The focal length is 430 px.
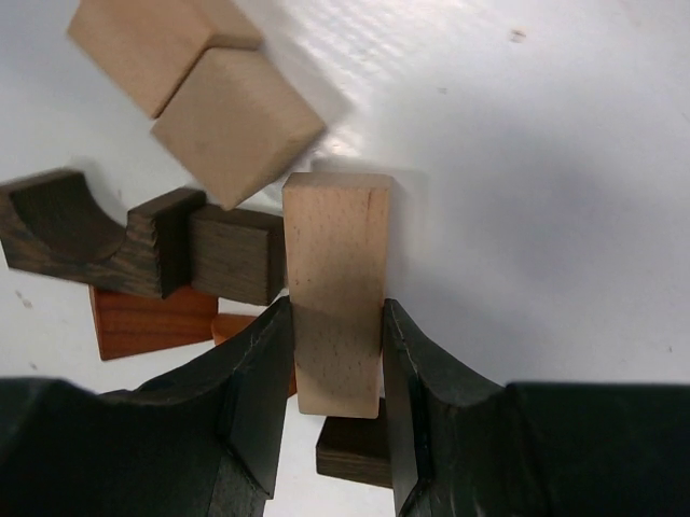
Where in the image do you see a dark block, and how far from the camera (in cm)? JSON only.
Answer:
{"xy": [237, 253], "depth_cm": 14.0}

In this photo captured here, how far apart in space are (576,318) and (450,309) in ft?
0.134

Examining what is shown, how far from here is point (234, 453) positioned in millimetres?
75

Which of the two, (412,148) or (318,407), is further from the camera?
(318,407)

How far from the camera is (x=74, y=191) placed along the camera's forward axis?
0.153 m

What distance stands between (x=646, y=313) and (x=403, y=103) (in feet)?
0.333

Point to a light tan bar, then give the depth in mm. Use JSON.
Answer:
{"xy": [335, 268], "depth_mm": 128}

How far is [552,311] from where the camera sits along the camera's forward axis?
14.0 centimetres

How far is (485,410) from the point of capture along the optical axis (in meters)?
0.040

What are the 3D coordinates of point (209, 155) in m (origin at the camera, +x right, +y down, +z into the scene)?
(-0.038, -0.027, 0.112)

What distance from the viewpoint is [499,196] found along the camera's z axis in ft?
0.423

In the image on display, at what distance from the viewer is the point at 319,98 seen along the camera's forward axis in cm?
12.9

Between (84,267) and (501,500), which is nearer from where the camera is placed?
(501,500)

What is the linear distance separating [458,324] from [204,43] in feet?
0.379

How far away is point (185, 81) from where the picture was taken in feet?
0.344

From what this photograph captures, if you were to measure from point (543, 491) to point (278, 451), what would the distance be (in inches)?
4.12

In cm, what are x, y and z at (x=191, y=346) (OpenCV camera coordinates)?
(-6.9, 3.8, 18.0)

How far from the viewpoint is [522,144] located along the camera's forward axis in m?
0.122

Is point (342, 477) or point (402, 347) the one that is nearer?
point (402, 347)
